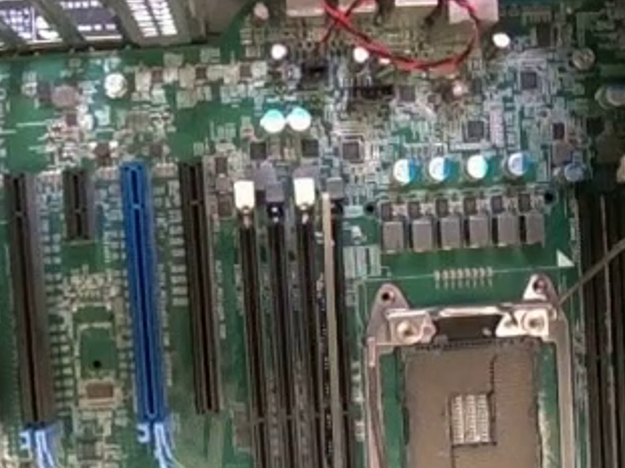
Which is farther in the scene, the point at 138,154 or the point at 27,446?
the point at 138,154

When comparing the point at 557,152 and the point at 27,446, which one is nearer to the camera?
the point at 27,446

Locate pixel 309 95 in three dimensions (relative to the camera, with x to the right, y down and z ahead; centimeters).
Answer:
(-0.1, -5.0, 29.4)

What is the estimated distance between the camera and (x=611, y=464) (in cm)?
29.9

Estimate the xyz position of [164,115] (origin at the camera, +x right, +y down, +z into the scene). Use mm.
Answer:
(-54, -43, 290)

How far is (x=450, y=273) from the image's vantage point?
11.65 inches

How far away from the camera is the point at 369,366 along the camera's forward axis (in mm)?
291

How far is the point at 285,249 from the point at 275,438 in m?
0.069

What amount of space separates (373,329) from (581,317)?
0.079 m

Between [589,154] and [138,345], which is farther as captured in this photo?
[589,154]

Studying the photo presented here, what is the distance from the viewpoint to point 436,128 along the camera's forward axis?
297mm

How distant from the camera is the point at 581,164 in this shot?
11.63 inches

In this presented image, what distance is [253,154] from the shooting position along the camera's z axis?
0.957 ft

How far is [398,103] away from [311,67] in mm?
39

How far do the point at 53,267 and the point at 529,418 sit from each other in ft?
0.606

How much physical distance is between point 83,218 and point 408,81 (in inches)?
5.02

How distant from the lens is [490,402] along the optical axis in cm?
29.4

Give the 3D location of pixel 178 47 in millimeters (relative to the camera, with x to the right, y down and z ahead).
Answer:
(-49, -67, 291)

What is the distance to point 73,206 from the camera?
277mm

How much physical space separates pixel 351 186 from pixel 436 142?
35 millimetres

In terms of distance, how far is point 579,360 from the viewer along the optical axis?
30.0 centimetres
